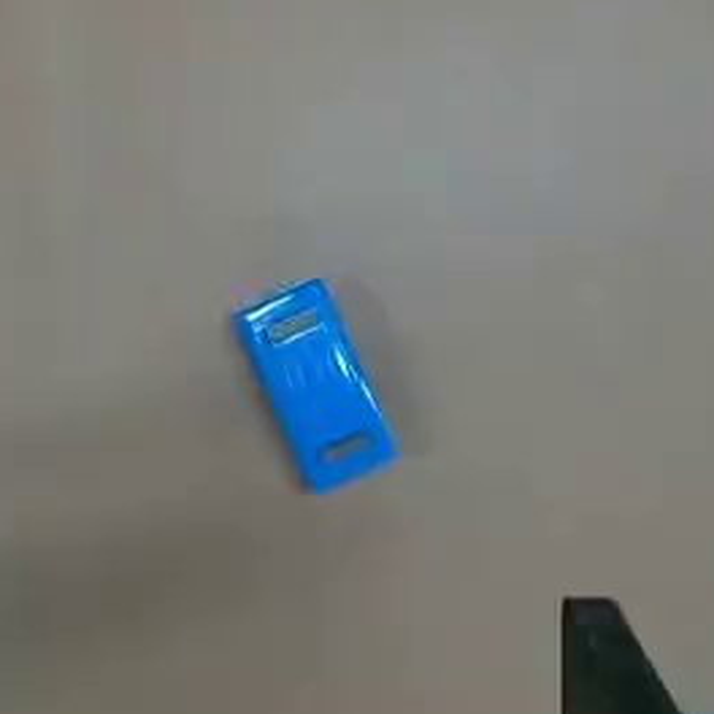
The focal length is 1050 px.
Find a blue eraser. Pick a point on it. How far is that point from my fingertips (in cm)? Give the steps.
Where the fingertips would meet: at (262, 606), depth ≈ 15.6 cm
Blue eraser: at (296, 342), depth ≈ 56.4 cm
Ahead = object depth − fingertip depth = 56.4 − 15.6 = 40.8 cm
Right of the fingertips ≈ -0.4 cm
Down from the fingertips ≈ 0.0 cm
Distance = √(ahead² + right² + down²) = √(40.8² + (-0.4)² + 0.0²) = 40.8 cm
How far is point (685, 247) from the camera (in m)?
0.60
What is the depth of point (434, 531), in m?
0.60
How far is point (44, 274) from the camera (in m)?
0.60
